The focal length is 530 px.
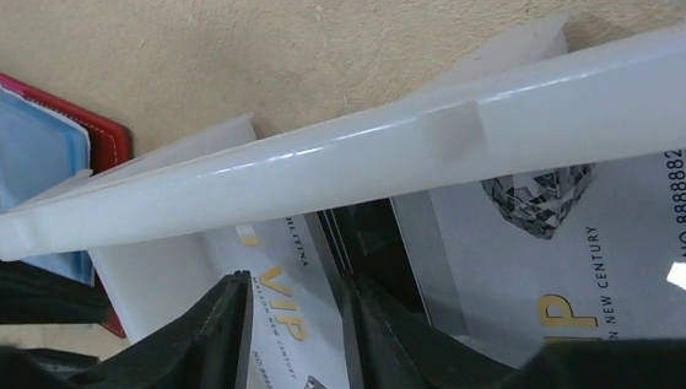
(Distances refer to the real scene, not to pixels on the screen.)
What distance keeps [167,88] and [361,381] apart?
4.55 inches

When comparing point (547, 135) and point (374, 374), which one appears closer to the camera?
point (547, 135)

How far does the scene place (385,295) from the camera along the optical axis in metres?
0.119

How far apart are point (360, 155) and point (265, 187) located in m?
0.017

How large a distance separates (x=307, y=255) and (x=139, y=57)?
9.3cm

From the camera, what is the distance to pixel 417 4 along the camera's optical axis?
13.3 cm

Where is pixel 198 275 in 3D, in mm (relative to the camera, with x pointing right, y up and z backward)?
(-47, -26, -172)

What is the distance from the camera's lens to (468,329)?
143 mm

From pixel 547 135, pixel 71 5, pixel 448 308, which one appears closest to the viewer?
pixel 547 135

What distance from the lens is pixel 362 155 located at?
0.072 metres

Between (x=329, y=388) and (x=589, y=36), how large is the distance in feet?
0.414

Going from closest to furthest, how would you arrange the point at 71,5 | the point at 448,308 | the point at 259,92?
the point at 448,308
the point at 259,92
the point at 71,5

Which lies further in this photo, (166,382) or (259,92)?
(259,92)

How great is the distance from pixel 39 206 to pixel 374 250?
8.3 cm

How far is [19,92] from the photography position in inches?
8.27

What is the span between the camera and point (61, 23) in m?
0.191

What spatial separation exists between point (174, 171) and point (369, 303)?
5.0cm

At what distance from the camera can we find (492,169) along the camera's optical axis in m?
0.068

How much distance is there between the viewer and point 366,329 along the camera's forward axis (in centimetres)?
11.5

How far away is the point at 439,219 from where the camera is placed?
0.135m

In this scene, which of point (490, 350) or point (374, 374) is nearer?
point (374, 374)

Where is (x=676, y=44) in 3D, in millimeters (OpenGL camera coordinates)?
(34, 15, -56)

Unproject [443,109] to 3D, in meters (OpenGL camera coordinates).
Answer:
(0.012, 0.010, -0.066)
